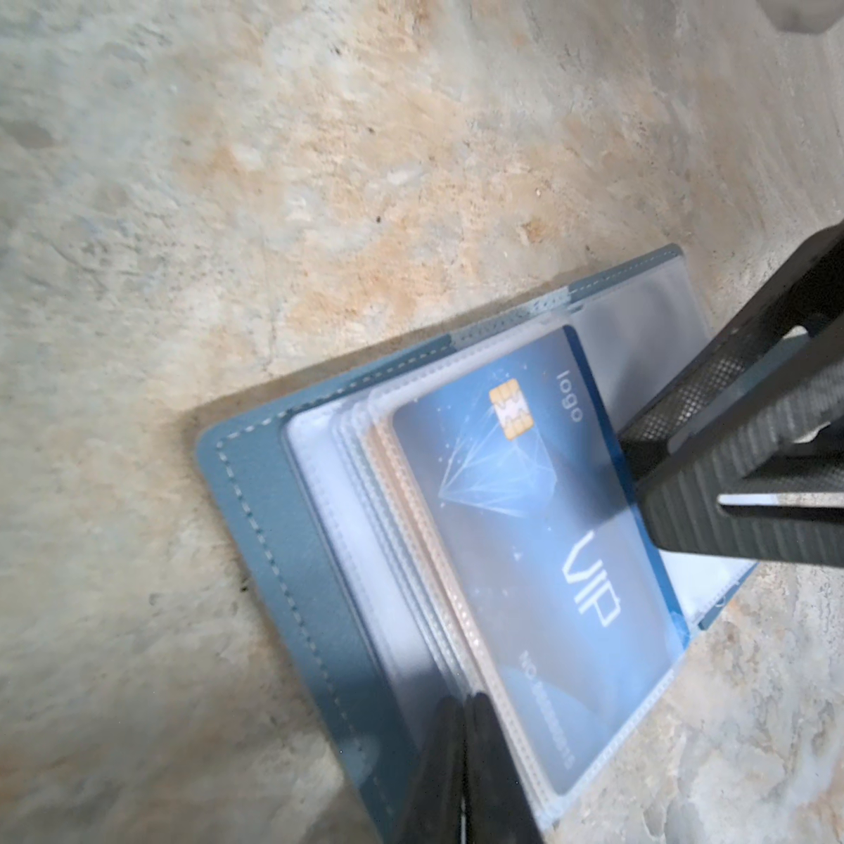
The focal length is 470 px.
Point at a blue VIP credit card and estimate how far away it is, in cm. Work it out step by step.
Position in the image: (510, 449)
Endpoints: (479, 368), (628, 720)
Span in the image = sqrt((628 - 479)**2 + (720 - 368)**2) = 382 px
Physical span ~ 8.5 cm
Distance from the camera = focal length * physical span / span in the image = 470 * 8.5 / 382 = 10.5 cm
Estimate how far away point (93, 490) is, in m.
0.077
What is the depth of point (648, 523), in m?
0.104
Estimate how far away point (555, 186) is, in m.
0.145
